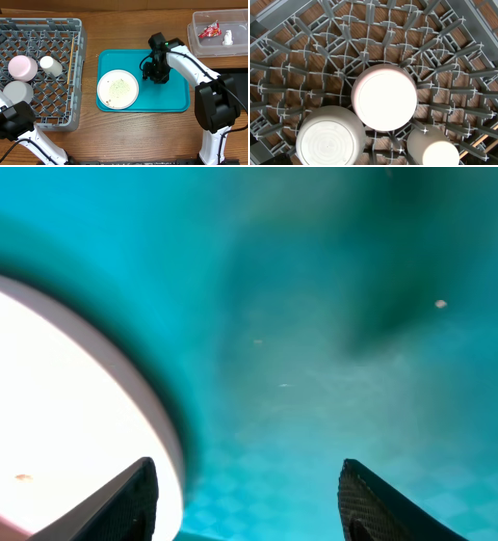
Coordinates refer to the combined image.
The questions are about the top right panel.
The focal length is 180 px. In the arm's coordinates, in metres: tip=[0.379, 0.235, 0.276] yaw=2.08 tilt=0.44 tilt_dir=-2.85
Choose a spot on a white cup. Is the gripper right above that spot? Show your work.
White cup: at (434, 150)
Going straight down, the gripper lands at: (366, 117)
Offset right in the picture ≈ 0.103 m
Offset up in the picture ≈ -0.047 m
Picture right, in the arm's axes = (cos(yaw), sin(yaw)) = (cos(2.08), sin(2.08)) = (-0.487, 0.873)
Picture up, in the arm's axes = (-sin(yaw), cos(yaw)) = (-0.873, -0.487)
Move = offset right × picture right + offset up × picture up = 0.103 × (-0.487, 0.873) + (-0.047) × (-0.873, -0.487) = (-0.009, 0.113) m
Target = tip + move = (0.379, 0.235) + (-0.009, 0.113) = (0.370, 0.348) m
Distance to move = √((-0.009)² + 0.113²) = 0.113 m
Lined up (within 0.02 m)? 0.113 ≥ 0.02, so no
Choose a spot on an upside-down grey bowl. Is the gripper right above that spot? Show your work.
Upside-down grey bowl: at (330, 140)
Going straight down, the gripper lands at: (366, 117)
Offset right in the picture ≈ -0.054 m
Offset up in the picture ≈ -0.036 m
Picture right, in the arm's axes = (cos(yaw), sin(yaw)) = (cos(2.08), sin(2.08)) = (-0.487, 0.873)
Picture up, in the arm's axes = (-sin(yaw), cos(yaw)) = (-0.873, -0.487)
Move = offset right × picture right + offset up × picture up = -0.054 × (-0.487, 0.873) + (-0.036) × (-0.873, -0.487) = (0.058, -0.030) m
Target = tip + move = (0.379, 0.235) + (0.058, -0.030) = (0.437, 0.205) m
Distance to move = √(0.058² + (-0.030)²) = 0.065 m
Lined up (within 0.02 m)? 0.065 ≥ 0.02, so no
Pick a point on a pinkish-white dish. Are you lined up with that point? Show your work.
Pinkish-white dish: at (384, 98)
Going straight down, the gripper lands at: (366, 117)
Offset right in the picture ≈ 0.028 m
Offset up in the picture ≈ 0.031 m
Picture right, in the arm's axes = (cos(yaw), sin(yaw)) = (cos(2.08), sin(2.08)) = (-0.487, 0.873)
Picture up, in the arm's axes = (-sin(yaw), cos(yaw)) = (-0.873, -0.487)
Move = offset right × picture right + offset up × picture up = 0.028 × (-0.487, 0.873) + 0.031 × (-0.873, -0.487) = (-0.041, 0.009) m
Target = tip + move = (0.379, 0.235) + (-0.041, 0.009) = (0.338, 0.244) m
Distance to move = √((-0.041)² + 0.009²) = 0.042 m
Lined up (within 0.02 m)? 0.042 ≥ 0.02, so no
